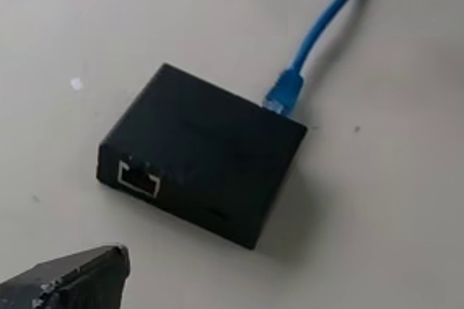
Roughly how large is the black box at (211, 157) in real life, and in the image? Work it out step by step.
True size ≈ 5.4 cm
Opposite edges: (122, 118), (279, 188)
Size in the image = √((279 − 122)² + (188 − 118)²) = 172 px
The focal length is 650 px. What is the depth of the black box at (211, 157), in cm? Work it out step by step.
Depth = focal length × true size ÷ size in the image = 650 × 5.4 ÷ 172 = 20.4 cm
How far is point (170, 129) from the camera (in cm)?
20.5
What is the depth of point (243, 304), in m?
0.19
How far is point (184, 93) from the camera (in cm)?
21.4
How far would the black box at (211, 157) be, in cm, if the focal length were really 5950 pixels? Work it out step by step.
Depth = focal length × true size ÷ size in the image = 5950 × 5.4 ÷ 172 = 186.8 cm
